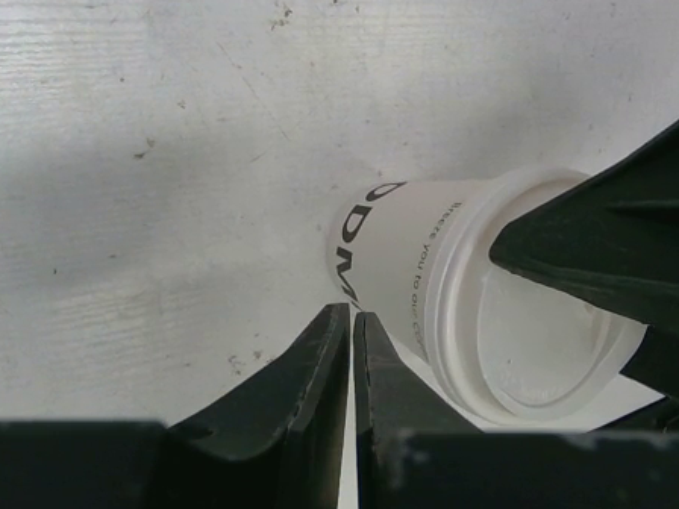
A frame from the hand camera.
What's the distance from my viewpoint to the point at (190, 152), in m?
0.244m.
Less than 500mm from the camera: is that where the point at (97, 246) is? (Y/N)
Y
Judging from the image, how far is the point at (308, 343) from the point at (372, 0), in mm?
Somewhere around 201mm.
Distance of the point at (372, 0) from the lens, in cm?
I'd say 26.6cm.
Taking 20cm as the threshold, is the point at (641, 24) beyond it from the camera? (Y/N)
Y
